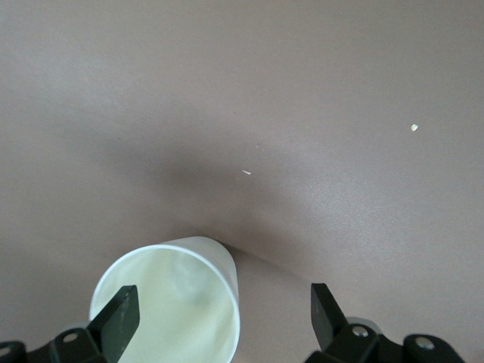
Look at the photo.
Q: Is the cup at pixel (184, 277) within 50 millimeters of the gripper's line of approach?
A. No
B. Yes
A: B
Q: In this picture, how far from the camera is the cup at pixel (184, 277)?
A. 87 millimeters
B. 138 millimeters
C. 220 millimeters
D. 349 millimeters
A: C
